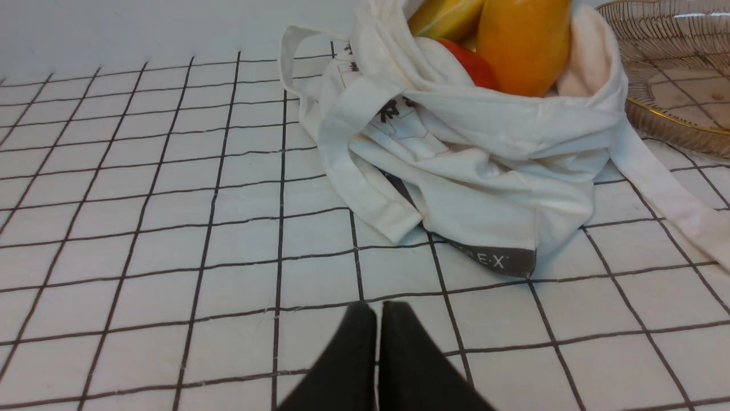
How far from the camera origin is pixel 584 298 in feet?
0.949

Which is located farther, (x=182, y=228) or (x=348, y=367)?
(x=182, y=228)

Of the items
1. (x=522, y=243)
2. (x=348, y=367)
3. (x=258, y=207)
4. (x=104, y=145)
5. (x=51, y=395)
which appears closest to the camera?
(x=348, y=367)

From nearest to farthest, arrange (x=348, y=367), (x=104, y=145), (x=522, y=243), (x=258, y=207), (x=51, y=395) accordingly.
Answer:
(x=348, y=367) → (x=51, y=395) → (x=522, y=243) → (x=258, y=207) → (x=104, y=145)

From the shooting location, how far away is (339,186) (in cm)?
35.1

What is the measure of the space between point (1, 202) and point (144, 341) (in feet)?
0.599

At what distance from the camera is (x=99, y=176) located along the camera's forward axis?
0.386 meters

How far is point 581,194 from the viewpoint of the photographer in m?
0.337

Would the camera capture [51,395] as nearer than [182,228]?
Yes

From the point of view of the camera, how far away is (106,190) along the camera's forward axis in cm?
37.5

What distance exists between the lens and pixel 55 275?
1.032 feet

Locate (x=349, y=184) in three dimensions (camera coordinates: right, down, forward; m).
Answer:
(-0.012, -0.019, 0.349)

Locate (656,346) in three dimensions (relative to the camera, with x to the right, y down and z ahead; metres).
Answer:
(0.148, 0.069, 0.265)

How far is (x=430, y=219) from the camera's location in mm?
313

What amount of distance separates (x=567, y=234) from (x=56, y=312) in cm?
30.5

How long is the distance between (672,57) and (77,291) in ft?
1.748

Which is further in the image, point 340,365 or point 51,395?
point 51,395

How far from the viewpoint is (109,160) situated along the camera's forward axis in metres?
0.402

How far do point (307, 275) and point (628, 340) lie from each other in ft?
0.585

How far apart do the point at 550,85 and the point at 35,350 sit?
37.2 centimetres

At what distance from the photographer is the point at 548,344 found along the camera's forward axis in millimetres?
268

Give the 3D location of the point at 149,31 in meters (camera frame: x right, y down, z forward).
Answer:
(-0.213, -0.177, 0.506)

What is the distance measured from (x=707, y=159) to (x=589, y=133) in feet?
0.412
